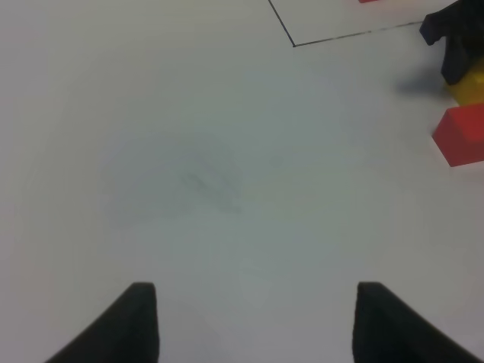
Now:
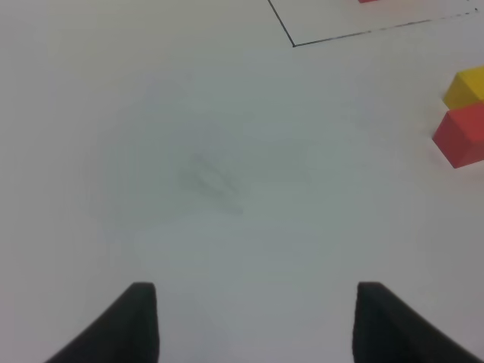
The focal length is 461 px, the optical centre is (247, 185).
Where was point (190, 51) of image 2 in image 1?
[190, 52]
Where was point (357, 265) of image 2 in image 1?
[356, 264]
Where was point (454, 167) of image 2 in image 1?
[451, 166]
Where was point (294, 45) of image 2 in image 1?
[294, 45]
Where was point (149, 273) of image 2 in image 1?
[149, 273]
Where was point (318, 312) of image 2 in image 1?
[316, 311]
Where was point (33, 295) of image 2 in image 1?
[34, 295]
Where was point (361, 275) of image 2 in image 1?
[361, 275]
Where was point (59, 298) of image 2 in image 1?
[59, 298]
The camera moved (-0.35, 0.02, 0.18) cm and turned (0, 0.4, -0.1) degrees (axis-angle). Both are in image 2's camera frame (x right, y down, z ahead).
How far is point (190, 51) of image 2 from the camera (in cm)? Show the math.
In image 1: (190, 52)
Lens distortion: small
With the camera's turn undone = (190, 52) rotated by (0, -0.4, 0.1) degrees = (187, 52)
Parallax in x = 187 - 190 = -3 px, too small to triangulate
Estimated depth ≈ 52.5 cm
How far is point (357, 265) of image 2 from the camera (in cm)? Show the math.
In image 1: (356, 264)
Lens distortion: small
With the camera's turn undone = (356, 264) rotated by (0, -0.4, 0.1) degrees = (352, 264)
Parallax in x = 352 - 357 = -5 px, too small to triangulate
Estimated depth ≈ 37.9 cm
